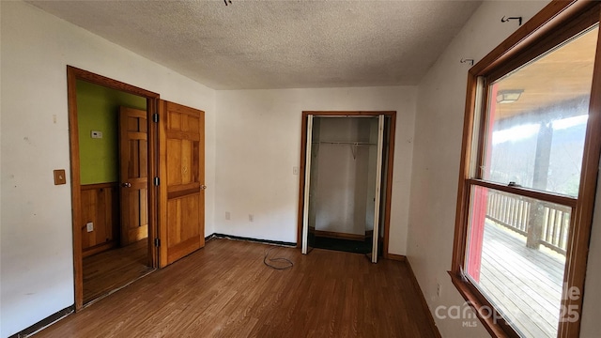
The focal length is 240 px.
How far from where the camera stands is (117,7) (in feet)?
5.32

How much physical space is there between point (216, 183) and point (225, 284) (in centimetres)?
176

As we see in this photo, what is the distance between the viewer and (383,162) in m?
3.32

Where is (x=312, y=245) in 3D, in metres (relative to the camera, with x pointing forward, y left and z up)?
(3.71, -0.18, -1.18)

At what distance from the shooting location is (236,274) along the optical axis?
279cm

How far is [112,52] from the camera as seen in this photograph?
7.25 ft

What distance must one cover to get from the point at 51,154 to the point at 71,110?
377 millimetres

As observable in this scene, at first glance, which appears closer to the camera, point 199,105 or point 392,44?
point 392,44

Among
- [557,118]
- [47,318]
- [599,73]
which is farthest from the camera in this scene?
[47,318]

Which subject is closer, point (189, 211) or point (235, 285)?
point (235, 285)

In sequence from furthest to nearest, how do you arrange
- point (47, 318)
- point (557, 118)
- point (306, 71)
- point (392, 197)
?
point (392, 197)
point (306, 71)
point (47, 318)
point (557, 118)

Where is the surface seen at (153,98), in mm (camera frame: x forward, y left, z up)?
(2703, 1652, 797)

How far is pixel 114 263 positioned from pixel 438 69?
13.7 feet

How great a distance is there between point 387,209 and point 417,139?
3.37 feet

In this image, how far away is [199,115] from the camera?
334 centimetres

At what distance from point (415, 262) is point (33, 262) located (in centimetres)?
340

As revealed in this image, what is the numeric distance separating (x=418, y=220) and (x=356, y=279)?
97 centimetres

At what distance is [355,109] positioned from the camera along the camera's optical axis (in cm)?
335

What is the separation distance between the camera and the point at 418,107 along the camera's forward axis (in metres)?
3.00

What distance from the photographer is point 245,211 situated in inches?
150

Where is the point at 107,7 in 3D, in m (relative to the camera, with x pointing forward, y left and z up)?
(1.64, 1.31, 1.10)

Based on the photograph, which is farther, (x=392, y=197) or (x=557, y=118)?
(x=392, y=197)

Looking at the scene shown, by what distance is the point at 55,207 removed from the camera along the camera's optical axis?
1.86 m
